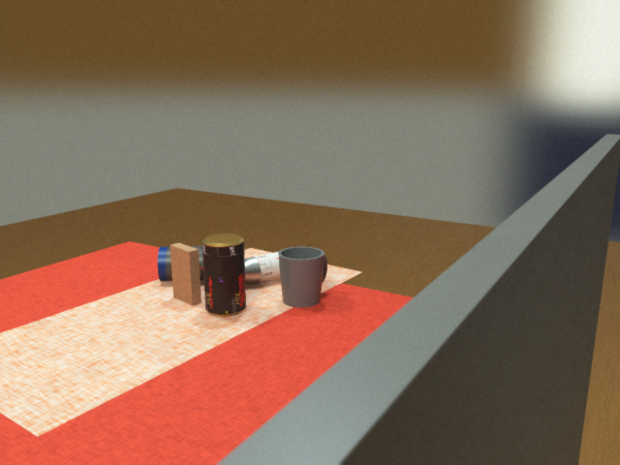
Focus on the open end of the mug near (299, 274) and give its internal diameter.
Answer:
2.7 inches
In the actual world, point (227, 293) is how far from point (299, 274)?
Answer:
4.8 inches
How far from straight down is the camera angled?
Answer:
75°
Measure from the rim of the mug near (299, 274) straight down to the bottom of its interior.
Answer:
3.2 inches
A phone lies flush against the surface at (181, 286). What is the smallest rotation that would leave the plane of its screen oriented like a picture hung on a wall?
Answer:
0°
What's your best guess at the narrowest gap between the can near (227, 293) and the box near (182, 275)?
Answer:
0.8 inches
